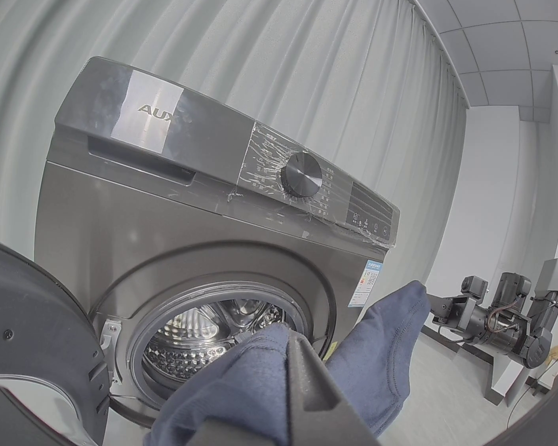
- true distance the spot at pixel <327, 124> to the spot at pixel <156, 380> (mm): 1115
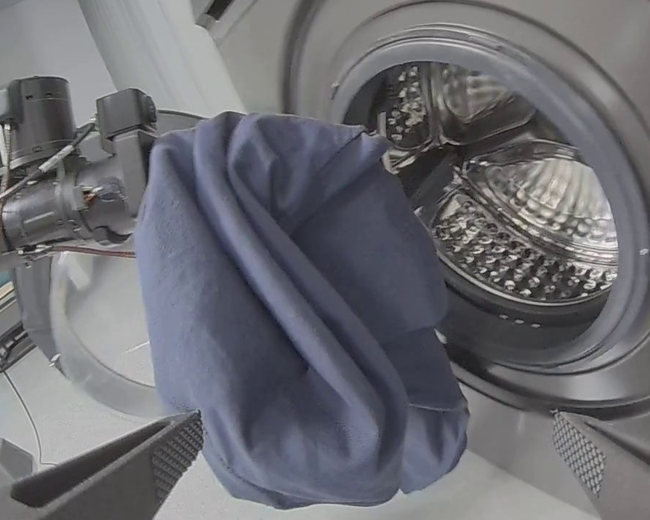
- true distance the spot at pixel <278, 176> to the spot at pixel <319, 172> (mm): 26
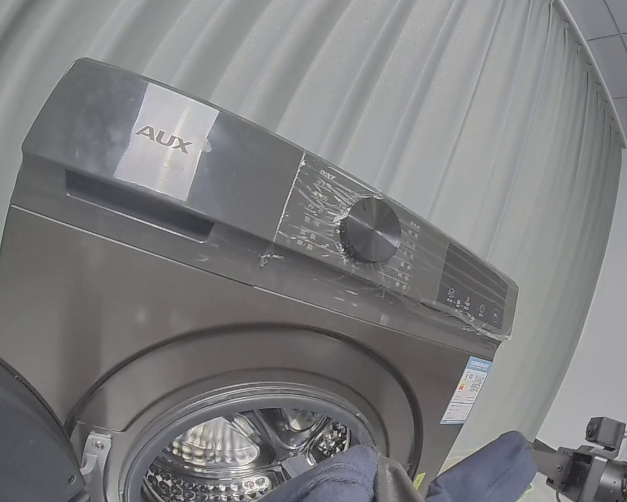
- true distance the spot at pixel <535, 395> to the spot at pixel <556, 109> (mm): 1869
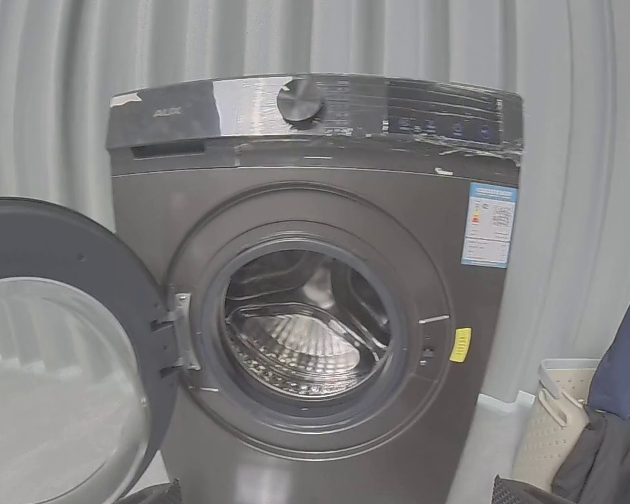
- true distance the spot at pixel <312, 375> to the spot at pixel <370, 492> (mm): 294
